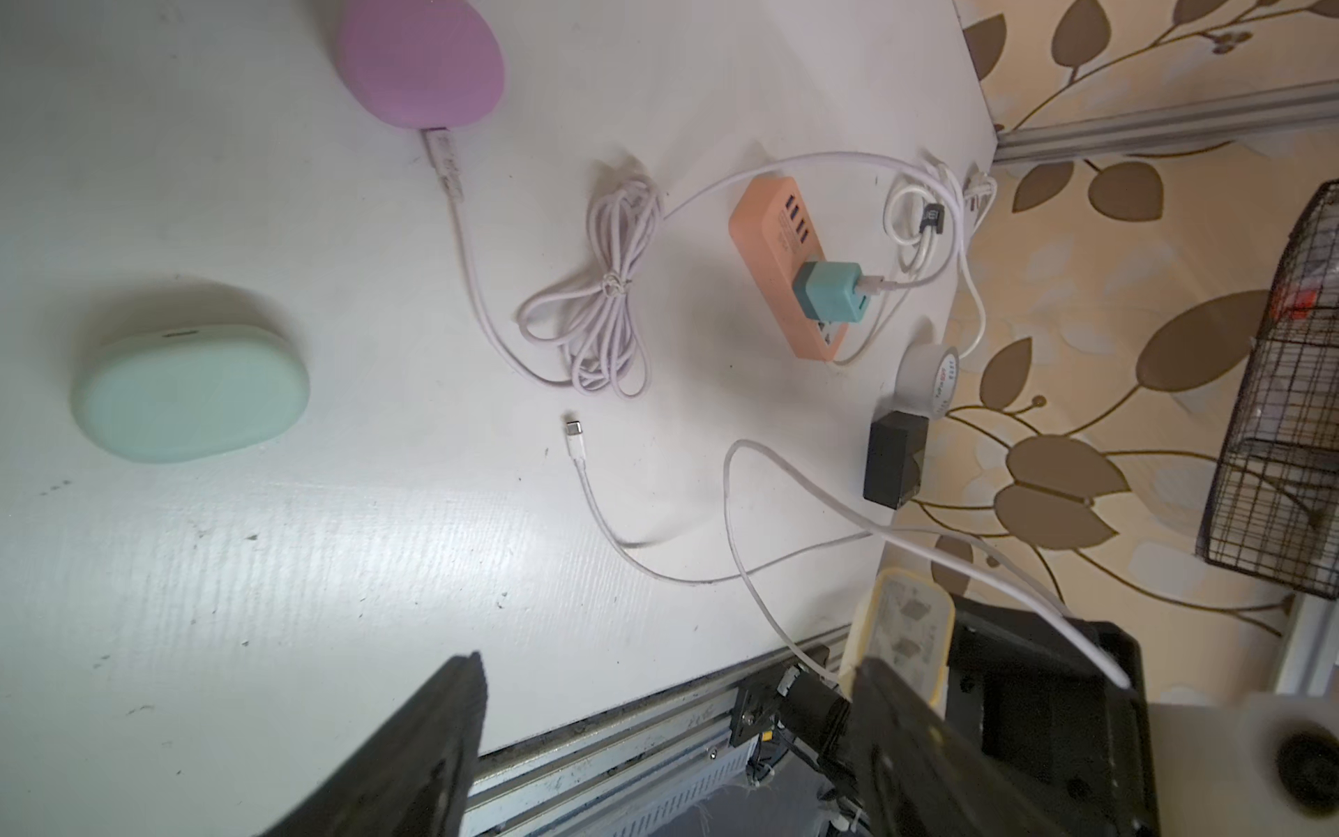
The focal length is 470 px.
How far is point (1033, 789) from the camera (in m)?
0.173
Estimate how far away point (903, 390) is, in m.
0.610
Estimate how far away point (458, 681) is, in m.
0.086
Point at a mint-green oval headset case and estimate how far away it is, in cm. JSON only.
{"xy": [189, 395], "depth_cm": 15.1}
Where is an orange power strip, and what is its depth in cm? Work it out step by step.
Pixel: (789, 268)
Edge pixels: (752, 181), (825, 361)
Apparent size = sqrt((825 - 752)**2 + (361 - 181)**2) = 194 px
Real size ~ 15.9 cm
Depth = focal length * real size / apparent size = 470 * 15.9 / 194 = 38.5 cm
